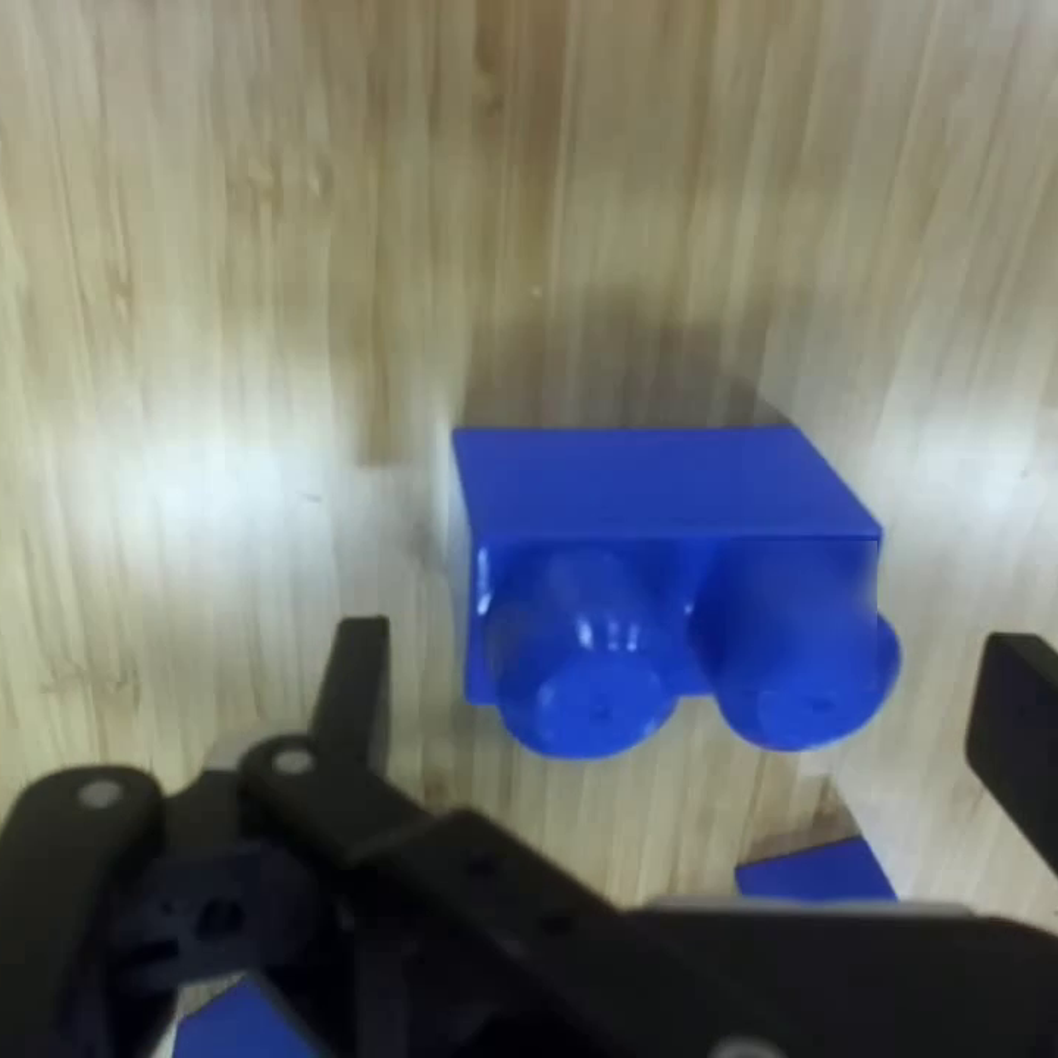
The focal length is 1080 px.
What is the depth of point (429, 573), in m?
0.204
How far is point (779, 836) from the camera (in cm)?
24.8
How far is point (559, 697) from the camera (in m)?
0.138
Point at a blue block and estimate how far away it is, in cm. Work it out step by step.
Position in the image: (675, 545)
Opposite edges: (462, 595), (875, 581)
Size in pixels = sqrt((875 - 462)^2 + (595 - 581)^2) = 413 px
True size: about 5.9 cm
Depth = focal length * true size / size in pixels = 1080 * 5.9 / 413 = 15.4 cm
